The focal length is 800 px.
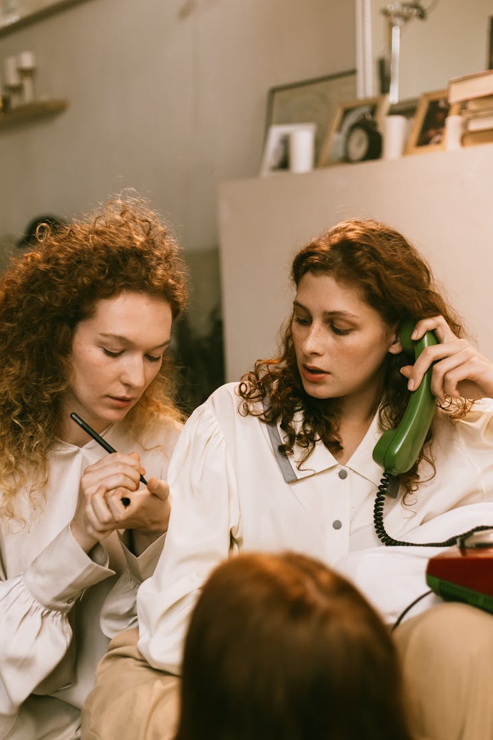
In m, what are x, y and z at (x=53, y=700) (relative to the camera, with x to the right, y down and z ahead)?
(-0.37, 0.64, 1.54)

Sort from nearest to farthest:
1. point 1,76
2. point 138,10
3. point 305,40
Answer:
point 305,40 < point 138,10 < point 1,76

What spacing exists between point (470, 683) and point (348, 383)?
24.5 inches

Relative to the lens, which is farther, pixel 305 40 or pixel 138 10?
pixel 138 10

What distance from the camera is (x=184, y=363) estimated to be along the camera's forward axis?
344 cm

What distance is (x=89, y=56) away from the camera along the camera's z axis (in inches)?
147

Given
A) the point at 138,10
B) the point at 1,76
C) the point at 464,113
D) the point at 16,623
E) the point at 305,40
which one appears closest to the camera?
the point at 16,623

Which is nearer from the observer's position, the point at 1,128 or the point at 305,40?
the point at 305,40

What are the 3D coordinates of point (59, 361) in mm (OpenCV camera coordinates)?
(-361, -17, 1548)

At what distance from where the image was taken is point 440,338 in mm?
1465

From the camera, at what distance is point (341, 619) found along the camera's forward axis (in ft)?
2.30

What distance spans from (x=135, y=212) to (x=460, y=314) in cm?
86

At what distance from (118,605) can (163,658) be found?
31 cm

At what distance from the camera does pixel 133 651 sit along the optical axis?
1.27m

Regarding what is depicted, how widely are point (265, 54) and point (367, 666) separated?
2791mm

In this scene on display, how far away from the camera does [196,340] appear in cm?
342

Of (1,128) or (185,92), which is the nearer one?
(185,92)

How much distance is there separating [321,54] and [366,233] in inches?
66.2

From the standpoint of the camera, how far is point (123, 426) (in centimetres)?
167

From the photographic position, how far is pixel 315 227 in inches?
96.3

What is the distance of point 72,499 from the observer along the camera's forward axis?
1592 millimetres

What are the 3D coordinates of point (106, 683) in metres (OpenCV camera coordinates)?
(-0.21, 0.47, 1.21)

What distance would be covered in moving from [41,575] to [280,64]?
2.28 m
